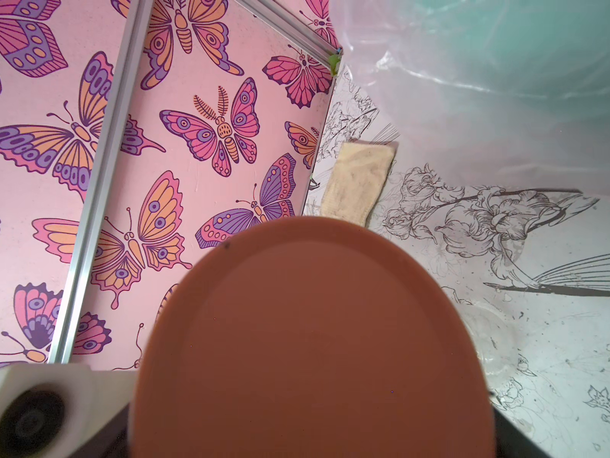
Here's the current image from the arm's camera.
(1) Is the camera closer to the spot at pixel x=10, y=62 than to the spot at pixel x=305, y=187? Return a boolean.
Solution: true
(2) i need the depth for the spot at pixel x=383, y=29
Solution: Looks like 88 millimetres.
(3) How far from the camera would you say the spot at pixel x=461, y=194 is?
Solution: 316 millimetres, roughly.
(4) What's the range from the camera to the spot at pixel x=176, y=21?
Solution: Around 480 millimetres.
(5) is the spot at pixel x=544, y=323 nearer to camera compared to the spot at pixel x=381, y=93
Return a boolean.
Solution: false
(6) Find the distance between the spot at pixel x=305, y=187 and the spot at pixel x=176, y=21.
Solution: Roughly 413 millimetres.
